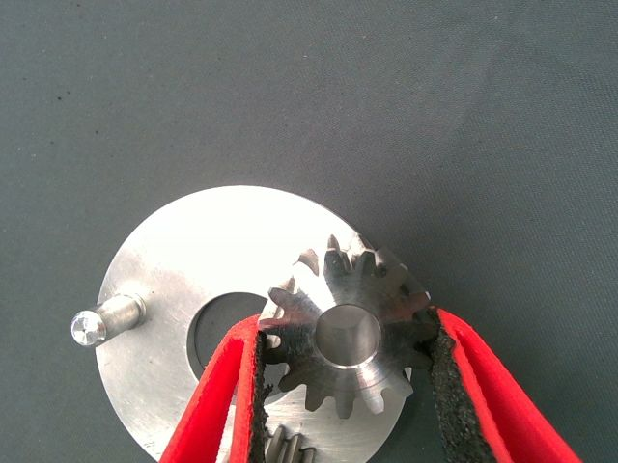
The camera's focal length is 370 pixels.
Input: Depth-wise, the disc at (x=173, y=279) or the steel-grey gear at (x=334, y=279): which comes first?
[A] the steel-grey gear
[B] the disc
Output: A
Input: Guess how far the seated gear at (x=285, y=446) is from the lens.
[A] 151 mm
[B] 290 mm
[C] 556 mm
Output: A
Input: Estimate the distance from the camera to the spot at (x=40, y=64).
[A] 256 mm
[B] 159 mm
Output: B
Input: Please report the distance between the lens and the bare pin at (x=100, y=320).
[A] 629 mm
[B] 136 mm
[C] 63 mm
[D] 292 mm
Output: B
